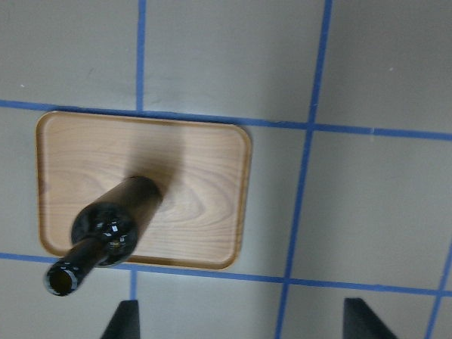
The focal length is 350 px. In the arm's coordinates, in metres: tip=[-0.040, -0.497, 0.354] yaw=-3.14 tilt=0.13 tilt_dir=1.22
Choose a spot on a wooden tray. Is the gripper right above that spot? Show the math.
Wooden tray: at (196, 160)
Spot straight below the gripper: (231, 167)
Error right in the picture ≈ -0.052 m
Error up in the picture ≈ 0.011 m
Picture right, in the arm's axes = (cos(yaw), sin(yaw)) = (cos(-3.14), sin(-3.14)) = (-1.000, -0.002)
Picture up, in the arm's axes = (-sin(yaw), cos(yaw)) = (0.002, -1.000)
Move = error right × picture right + error up × picture up = -0.052 × (-1.000, -0.002) + 0.011 × (0.002, -1.000) = (0.052, -0.011) m
Goal = tip + move = (-0.040, -0.497) + (0.052, -0.011) = (0.012, -0.508) m
Distance to move = √(0.052² + (-0.011)²) = 0.053 m
Lined up (within 0.02 m)? 0.053 ≥ 0.02, so no
